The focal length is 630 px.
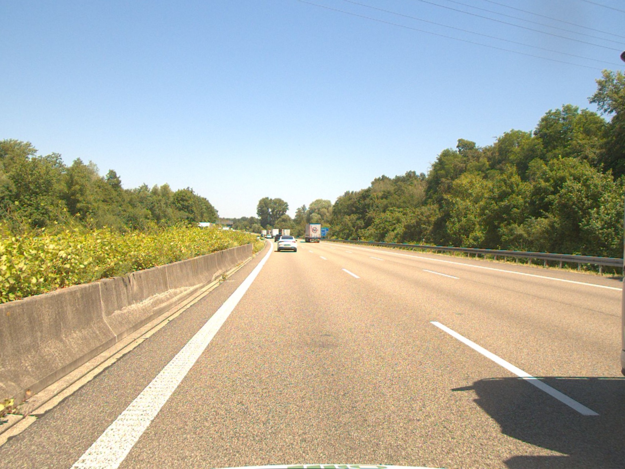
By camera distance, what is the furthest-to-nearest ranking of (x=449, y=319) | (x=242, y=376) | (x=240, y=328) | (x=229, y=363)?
(x=449, y=319) → (x=240, y=328) → (x=229, y=363) → (x=242, y=376)

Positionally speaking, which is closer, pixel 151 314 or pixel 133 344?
pixel 133 344

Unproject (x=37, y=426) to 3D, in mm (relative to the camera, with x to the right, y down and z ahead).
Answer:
(-2231, 1482, 5102)

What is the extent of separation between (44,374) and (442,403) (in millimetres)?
3893

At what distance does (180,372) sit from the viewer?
23.2 feet

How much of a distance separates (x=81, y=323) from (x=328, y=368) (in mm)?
3135

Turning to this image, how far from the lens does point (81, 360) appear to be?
23.8 feet

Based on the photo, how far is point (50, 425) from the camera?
16.7 feet

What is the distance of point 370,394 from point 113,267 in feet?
16.4

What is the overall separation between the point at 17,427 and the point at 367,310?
8.68 metres

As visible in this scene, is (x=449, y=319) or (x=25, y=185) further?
(x=25, y=185)

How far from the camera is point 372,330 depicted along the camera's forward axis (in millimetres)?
10351

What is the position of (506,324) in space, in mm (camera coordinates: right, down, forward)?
(3376, 1498, 11028)

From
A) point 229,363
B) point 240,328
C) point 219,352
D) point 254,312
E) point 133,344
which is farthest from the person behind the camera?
point 254,312

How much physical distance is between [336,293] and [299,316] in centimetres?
492

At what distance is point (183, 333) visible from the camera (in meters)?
9.80

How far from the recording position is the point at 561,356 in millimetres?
8176

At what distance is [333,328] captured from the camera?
34.6 feet

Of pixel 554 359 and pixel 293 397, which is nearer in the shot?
pixel 293 397

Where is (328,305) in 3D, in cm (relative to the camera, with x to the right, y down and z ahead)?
(37, 152, 1434)

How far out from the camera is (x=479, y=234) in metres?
58.7

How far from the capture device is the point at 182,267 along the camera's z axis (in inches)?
617

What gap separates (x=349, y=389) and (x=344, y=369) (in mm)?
1004
